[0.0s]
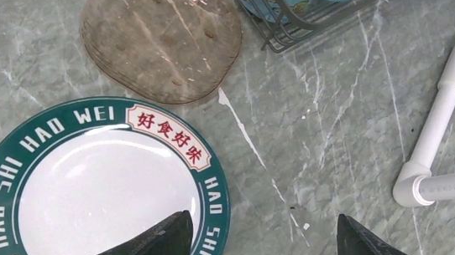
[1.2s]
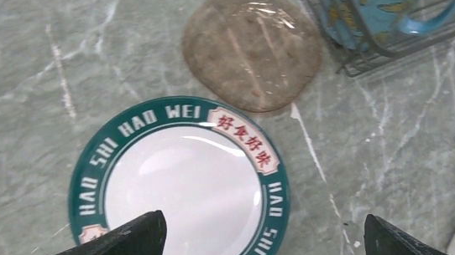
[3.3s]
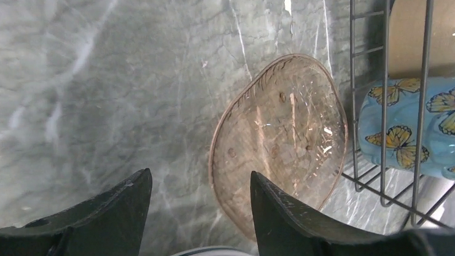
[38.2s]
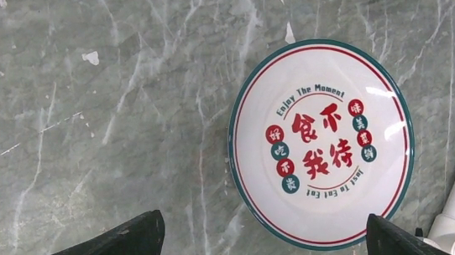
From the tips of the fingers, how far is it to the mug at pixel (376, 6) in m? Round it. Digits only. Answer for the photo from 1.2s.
0.27
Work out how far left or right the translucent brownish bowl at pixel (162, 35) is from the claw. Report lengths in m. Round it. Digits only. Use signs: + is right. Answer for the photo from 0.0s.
-0.12
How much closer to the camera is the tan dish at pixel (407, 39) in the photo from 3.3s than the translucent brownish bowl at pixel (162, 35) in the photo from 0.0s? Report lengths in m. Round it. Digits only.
0.14
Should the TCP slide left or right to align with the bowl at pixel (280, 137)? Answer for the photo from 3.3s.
right
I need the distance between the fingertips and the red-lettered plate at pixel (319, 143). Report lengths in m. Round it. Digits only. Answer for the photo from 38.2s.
0.22
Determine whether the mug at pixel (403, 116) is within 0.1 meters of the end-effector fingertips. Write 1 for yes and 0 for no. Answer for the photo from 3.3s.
0
